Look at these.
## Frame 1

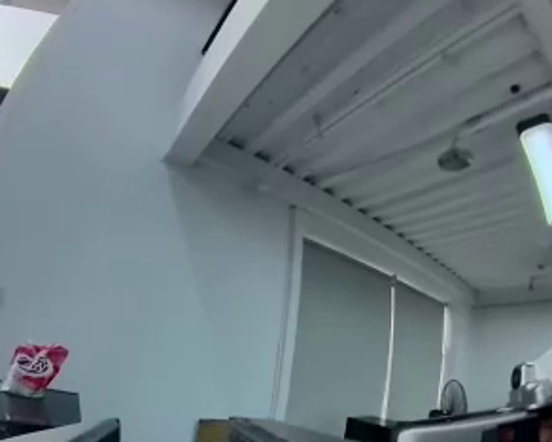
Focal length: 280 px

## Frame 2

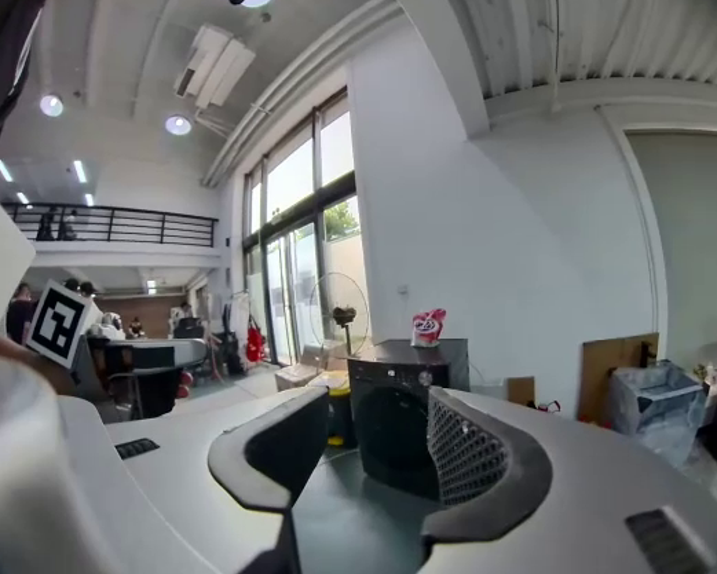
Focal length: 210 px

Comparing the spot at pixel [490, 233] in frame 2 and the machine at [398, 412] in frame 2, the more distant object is the spot at pixel [490, 233] in frame 2.
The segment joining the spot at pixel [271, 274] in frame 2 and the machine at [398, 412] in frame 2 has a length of 3.52 m.
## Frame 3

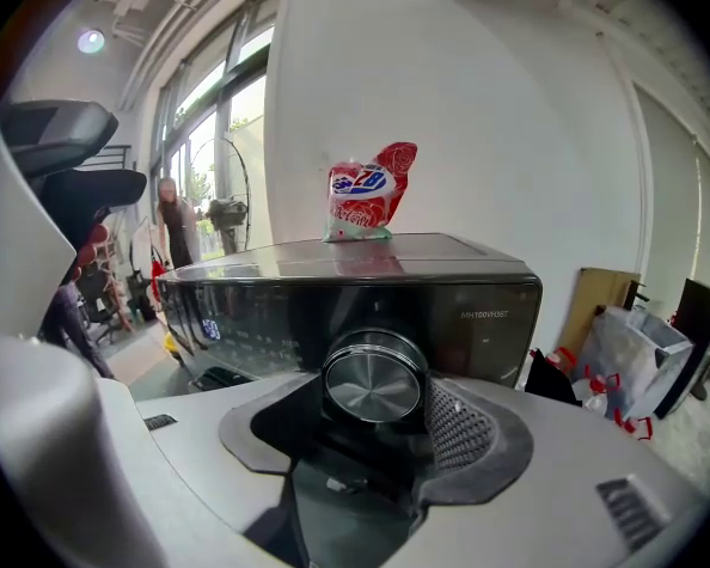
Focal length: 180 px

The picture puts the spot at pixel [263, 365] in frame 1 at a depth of 1.88 m.
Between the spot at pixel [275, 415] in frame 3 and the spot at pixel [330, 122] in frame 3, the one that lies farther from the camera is the spot at pixel [330, 122] in frame 3.
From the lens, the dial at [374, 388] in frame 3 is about 0.10 m away.
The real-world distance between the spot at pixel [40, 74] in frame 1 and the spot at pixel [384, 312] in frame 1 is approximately 3.93 m.
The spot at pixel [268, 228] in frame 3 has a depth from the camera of 1.07 m.
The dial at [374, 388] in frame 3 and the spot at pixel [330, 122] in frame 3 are 1.10 m apart.
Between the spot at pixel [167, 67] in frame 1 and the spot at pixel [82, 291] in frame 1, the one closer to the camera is the spot at pixel [82, 291] in frame 1.
